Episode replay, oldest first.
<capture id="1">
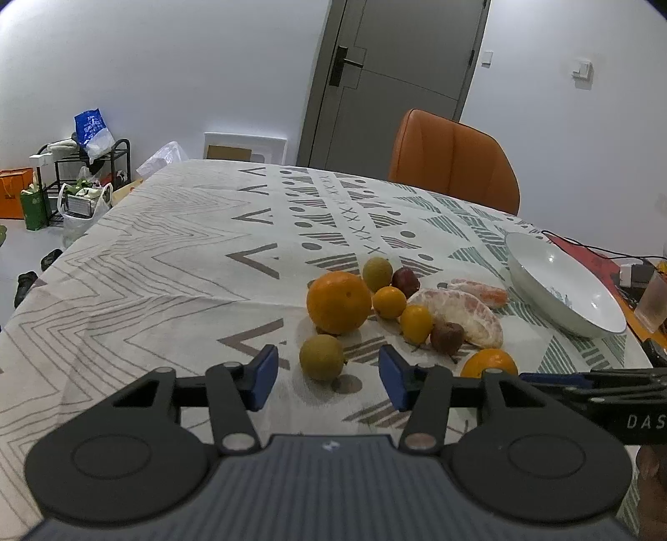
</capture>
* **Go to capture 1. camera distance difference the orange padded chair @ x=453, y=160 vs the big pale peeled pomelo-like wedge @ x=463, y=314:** 57.1 centimetres
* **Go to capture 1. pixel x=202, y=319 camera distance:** 18.6 centimetres
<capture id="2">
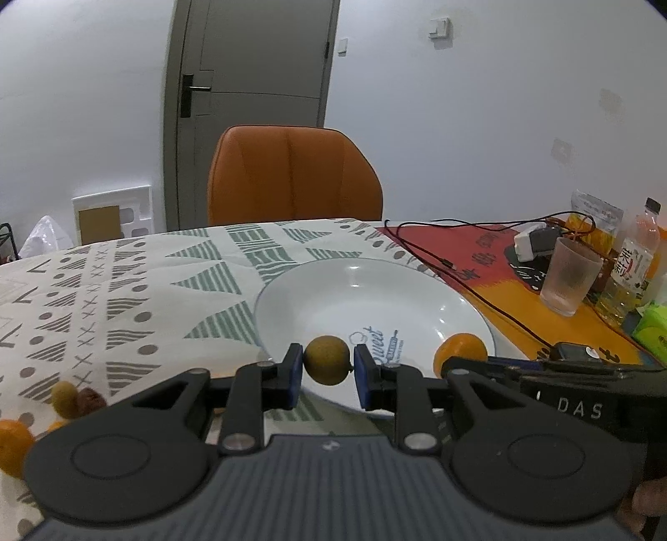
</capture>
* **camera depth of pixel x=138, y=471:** 4.3 centimetres
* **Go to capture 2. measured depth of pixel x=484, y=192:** 84.3 centimetres
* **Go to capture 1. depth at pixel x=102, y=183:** 130.9 centimetres
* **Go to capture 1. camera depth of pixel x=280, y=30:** 119.3 centimetres
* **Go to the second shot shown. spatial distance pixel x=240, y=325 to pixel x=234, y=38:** 159.2 centimetres
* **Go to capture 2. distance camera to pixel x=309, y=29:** 129.7 centimetres
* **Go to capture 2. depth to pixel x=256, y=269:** 36.0 centimetres
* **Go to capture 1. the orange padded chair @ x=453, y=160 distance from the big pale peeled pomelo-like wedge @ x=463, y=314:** 72.3 centimetres
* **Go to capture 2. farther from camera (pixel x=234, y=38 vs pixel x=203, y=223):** pixel x=203, y=223
